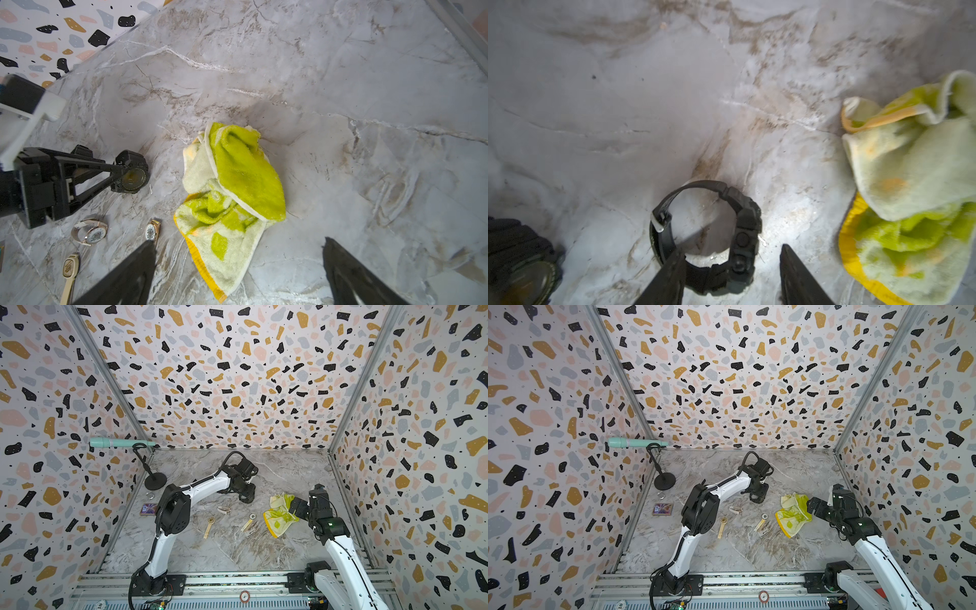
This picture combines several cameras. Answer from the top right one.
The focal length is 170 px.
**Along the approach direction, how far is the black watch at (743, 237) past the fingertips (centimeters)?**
0.7 cm

